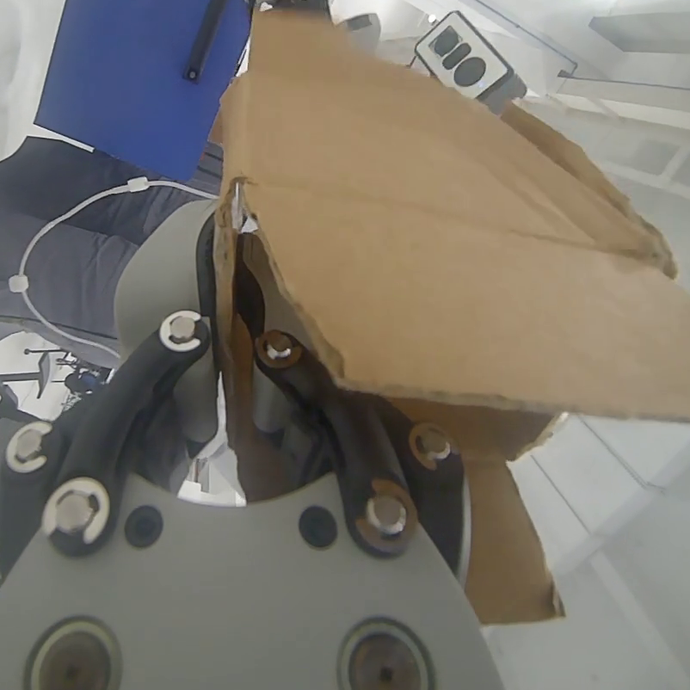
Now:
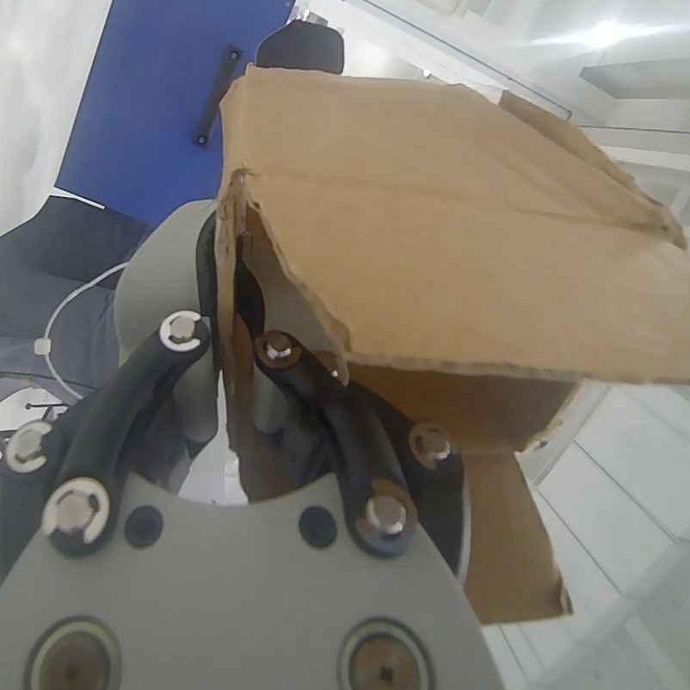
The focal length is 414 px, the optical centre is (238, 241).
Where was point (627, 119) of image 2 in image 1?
[633, 73]
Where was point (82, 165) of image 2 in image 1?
[65, 99]
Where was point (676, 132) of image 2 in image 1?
[681, 88]
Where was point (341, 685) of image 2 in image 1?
on the gripper
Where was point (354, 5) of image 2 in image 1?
out of view
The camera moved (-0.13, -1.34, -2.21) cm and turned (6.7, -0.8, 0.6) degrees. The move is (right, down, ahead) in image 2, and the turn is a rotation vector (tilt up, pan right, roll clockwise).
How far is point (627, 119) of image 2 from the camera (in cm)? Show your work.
Match in image 1: (633, 73)
Lens distortion: too large to triangulate
Depth by eye ≈ 494.3 cm
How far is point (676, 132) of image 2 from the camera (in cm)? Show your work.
Match in image 1: (681, 88)
Lens distortion: too large to triangulate
Depth by eye ≈ 421.7 cm
